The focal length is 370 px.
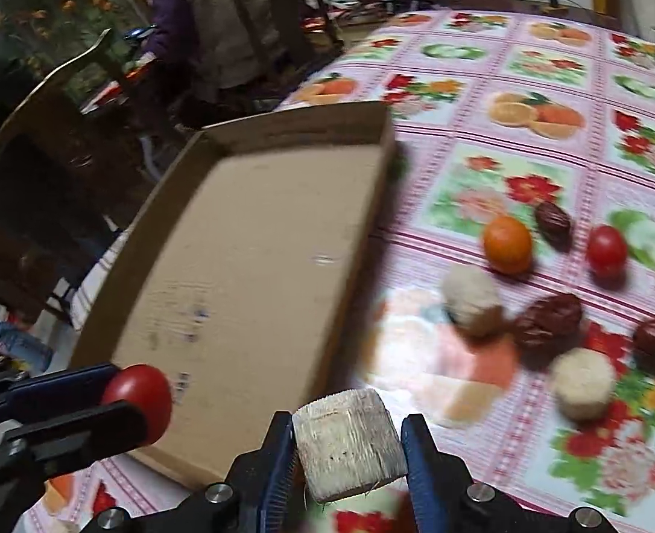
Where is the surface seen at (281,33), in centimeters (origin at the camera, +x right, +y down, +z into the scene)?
(-16.9, -84.4, 114.0)

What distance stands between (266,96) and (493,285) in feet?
4.290

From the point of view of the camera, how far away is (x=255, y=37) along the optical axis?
3.476 feet

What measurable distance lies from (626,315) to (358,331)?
16.3 centimetres

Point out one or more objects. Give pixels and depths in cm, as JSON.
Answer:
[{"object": "tray", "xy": [367, 202], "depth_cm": 23.1}, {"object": "tomato", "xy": [139, 401], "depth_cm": 11.6}]

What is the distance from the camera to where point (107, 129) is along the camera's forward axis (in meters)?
1.434

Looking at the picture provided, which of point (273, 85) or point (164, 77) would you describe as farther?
point (164, 77)

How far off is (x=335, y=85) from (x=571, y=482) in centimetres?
44.3

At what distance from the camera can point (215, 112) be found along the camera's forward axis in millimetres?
1519

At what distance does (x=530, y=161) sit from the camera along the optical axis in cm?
25.2

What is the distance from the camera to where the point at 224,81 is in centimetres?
125.3

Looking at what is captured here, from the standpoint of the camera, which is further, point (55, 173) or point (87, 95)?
point (87, 95)

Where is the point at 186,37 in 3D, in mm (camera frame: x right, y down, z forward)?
(-500, -835, 1078)

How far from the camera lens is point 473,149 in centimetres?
27.9

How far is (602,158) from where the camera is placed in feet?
0.756

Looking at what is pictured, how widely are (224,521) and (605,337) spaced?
200 mm

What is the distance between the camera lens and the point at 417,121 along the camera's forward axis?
32.7 cm

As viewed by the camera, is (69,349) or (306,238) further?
(69,349)
